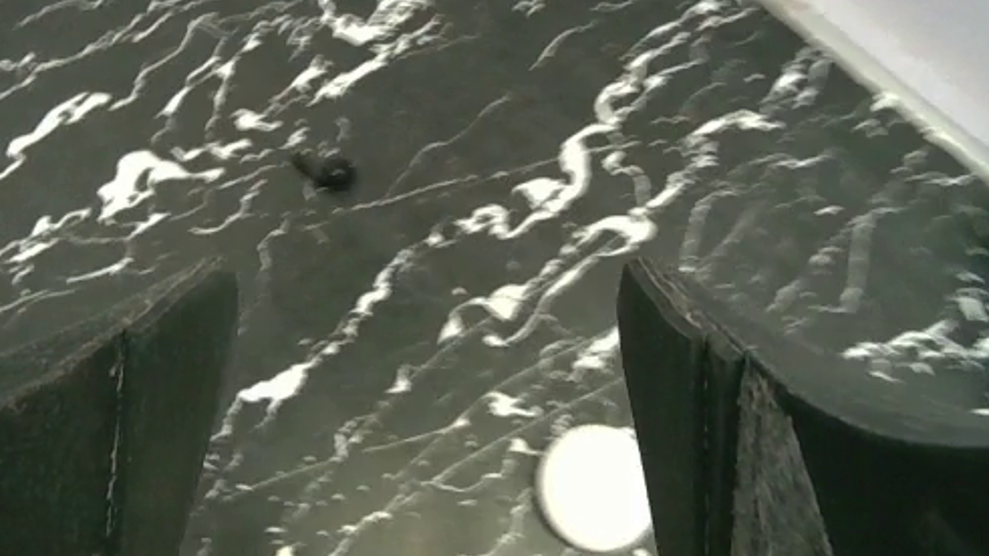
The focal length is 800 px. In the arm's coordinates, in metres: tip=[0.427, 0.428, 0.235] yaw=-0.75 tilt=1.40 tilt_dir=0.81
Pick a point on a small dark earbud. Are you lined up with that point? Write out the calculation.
Small dark earbud: pixel (333, 174)
Where the gripper would land, going straight down: (408, 473)
Error right in the image ≈ -0.040 m
Error up in the image ≈ 0.137 m
Image right, in the arm's axes = (cos(yaw), sin(yaw)) = (cos(-0.75), sin(-0.75)) = (0.732, -0.682)
Image up, in the arm's axes = (-sin(yaw), cos(yaw)) = (0.682, 0.732)
Move = error right * image right + error up * image up = -0.040 * (0.732, -0.682) + 0.137 * (0.682, 0.732) = (0.064, 0.128) m
Goal = tip + move = (0.427, 0.428) + (0.064, 0.128) = (0.491, 0.556) m
Length of the move = sqrt(0.064^2 + 0.128^2) = 0.143 m
Lined up (within 0.02 m)? 0.143 >= 0.02, so no
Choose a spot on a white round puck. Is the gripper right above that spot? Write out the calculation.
White round puck: pixel (593, 496)
Where the gripper would land, going straight down: (408, 473)
Error right in the image ≈ 0.074 m
Error up in the image ≈ -0.012 m
Image right, in the arm's axes = (cos(yaw), sin(yaw)) = (cos(-0.75), sin(-0.75)) = (0.732, -0.682)
Image up, in the arm's axes = (-sin(yaw), cos(yaw)) = (0.682, 0.732)
Move = error right * image right + error up * image up = 0.074 * (0.732, -0.682) + (-0.012) * (0.682, 0.732) = (0.046, -0.059) m
Goal = tip + move = (0.427, 0.428) + (0.046, -0.059) = (0.473, 0.369) m
Length of the move = sqrt(0.046^2 + (-0.059)^2) = 0.075 m
Lined up (within 0.02 m)? 0.075 >= 0.02, so no
